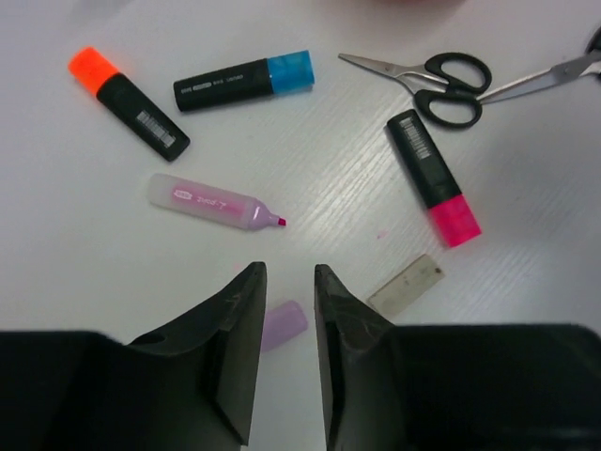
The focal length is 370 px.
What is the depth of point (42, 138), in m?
0.280
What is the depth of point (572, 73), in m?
0.278
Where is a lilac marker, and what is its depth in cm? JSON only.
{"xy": [197, 199], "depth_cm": 26.2}
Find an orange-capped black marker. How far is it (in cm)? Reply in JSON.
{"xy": [90, 68], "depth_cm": 26.8}
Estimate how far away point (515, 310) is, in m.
0.268
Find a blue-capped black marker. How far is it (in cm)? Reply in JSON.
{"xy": [283, 74], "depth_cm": 26.6}
